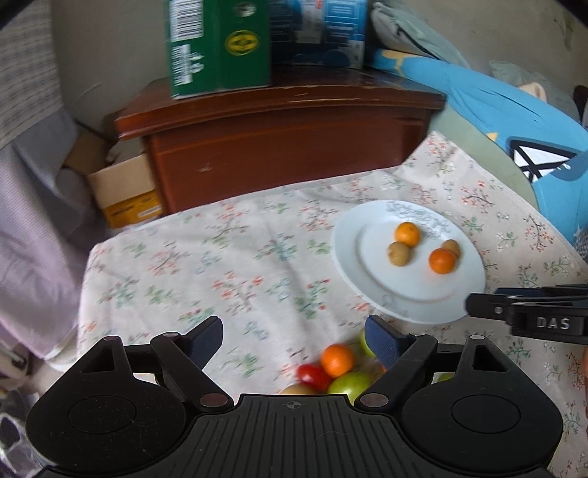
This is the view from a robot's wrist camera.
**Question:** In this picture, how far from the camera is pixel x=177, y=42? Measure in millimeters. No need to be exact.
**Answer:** 209

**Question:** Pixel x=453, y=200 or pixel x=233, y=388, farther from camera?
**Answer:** pixel x=453, y=200

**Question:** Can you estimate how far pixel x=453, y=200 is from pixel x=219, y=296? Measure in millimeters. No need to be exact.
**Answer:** 392

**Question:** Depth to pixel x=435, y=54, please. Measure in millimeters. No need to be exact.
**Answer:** 371

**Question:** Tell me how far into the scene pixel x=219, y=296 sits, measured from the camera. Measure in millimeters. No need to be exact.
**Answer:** 285

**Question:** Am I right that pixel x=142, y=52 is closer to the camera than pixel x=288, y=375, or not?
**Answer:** Nope.

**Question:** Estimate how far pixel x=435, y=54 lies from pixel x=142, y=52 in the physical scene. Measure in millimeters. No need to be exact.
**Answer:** 662

